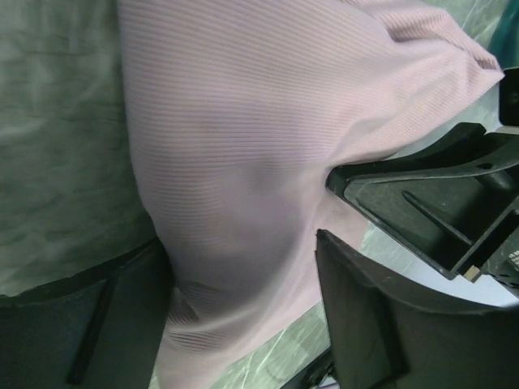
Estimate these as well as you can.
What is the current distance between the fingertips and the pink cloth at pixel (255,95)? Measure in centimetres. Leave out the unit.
7
